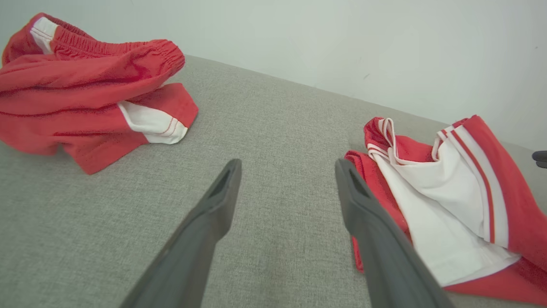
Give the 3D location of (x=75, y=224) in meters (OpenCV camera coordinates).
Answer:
(-0.130, 0.046, 0.158)

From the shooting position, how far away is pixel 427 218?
0.625 ft

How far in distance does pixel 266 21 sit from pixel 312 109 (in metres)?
0.31

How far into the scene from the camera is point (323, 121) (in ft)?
1.00

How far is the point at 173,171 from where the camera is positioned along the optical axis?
0.20 m

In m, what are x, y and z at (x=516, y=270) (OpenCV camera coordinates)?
(0.211, 0.103, 0.189)

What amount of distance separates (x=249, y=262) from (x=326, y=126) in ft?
0.64

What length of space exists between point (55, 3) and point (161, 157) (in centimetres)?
61.6

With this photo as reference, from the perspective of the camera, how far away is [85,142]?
174 millimetres

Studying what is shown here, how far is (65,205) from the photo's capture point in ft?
0.54

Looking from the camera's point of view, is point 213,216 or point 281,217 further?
point 281,217

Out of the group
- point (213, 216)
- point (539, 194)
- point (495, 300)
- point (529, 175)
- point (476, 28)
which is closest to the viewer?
point (213, 216)

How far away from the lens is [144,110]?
207mm

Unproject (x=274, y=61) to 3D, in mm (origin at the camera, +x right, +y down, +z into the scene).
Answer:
(1, -227, 567)

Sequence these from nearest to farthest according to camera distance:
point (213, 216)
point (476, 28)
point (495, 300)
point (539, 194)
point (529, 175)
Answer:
1. point (213, 216)
2. point (495, 300)
3. point (539, 194)
4. point (529, 175)
5. point (476, 28)

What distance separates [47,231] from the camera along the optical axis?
0.498 feet

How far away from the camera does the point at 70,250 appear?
148mm

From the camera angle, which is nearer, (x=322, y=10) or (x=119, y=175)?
(x=119, y=175)

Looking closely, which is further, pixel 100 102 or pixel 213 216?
pixel 100 102

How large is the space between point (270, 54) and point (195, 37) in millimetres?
180

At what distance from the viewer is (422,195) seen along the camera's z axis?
0.20 m

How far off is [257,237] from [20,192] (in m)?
0.17

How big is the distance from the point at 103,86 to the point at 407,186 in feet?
0.87
